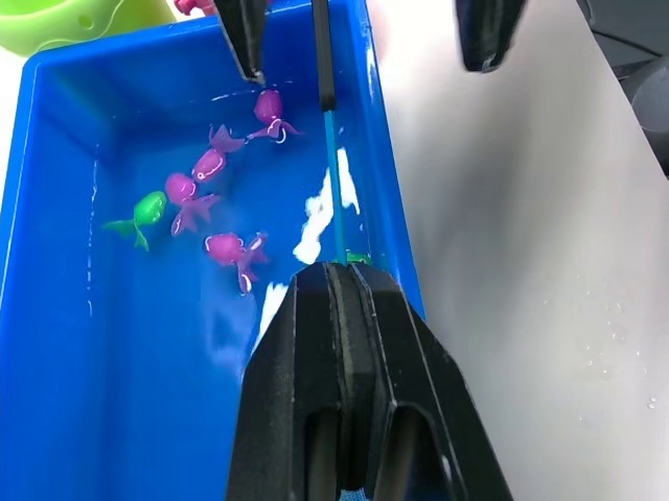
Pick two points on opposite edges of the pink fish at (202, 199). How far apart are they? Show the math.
Actual span ≈ 2.6 cm
Edges: (176, 204), (219, 197)
Span in pixels = sqrt((219 - 176)^2 + (204 - 197)^2) = 44 px
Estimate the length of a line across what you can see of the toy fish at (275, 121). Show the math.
Actual span ≈ 2.6 cm
Edges: (274, 137), (278, 93)
Span in pixels = sqrt((278 - 274)^2 + (137 - 93)^2) = 44 px
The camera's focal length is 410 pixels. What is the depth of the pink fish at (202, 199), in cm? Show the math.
Depth = focal length * actual span / span in pixels = 410 * 2.6 / 44 = 24.2 cm
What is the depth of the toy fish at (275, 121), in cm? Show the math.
Depth = focal length * actual span / span in pixels = 410 * 2.6 / 44 = 24.2 cm
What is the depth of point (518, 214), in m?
0.223
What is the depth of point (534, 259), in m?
0.214
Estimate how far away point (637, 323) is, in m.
0.194
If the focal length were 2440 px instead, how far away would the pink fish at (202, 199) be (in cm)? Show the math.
Depth = focal length * actual span / span in pixels = 2440 * 2.6 / 44 = 144.2 cm
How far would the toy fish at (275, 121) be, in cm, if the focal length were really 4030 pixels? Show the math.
Depth = focal length * actual span / span in pixels = 4030 * 2.6 / 44 = 238.1 cm
